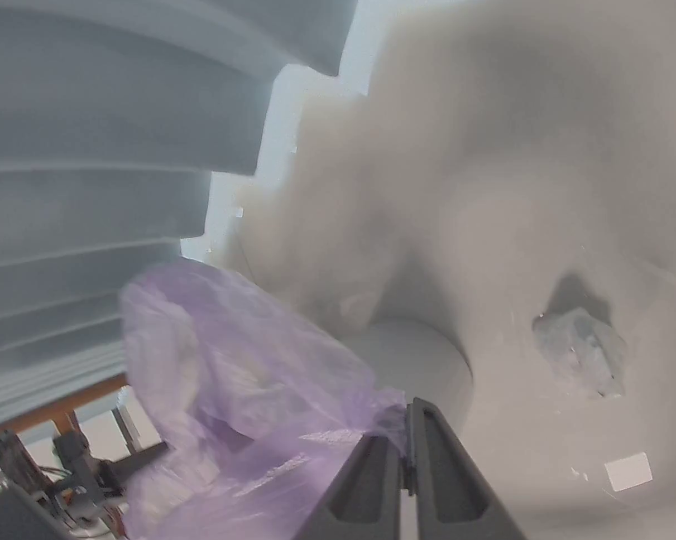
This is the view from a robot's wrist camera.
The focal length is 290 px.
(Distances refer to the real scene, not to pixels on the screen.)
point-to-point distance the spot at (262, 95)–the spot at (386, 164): 21.4 centimeters
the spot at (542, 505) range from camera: 27.7 centimeters
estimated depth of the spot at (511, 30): 21.6 centimeters
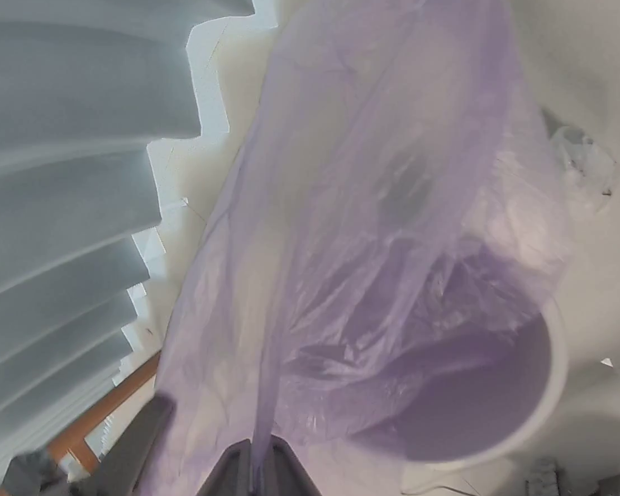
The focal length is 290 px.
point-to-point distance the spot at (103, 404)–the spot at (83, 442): 7.2 centimeters
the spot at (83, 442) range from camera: 28.8 centimeters
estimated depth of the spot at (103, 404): 34.8 centimeters
